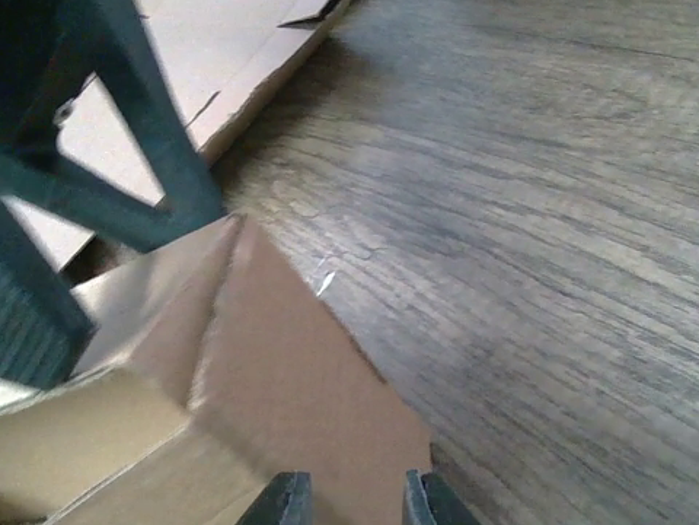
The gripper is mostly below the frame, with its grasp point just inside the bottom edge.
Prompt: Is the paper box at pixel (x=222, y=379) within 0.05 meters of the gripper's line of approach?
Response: Yep

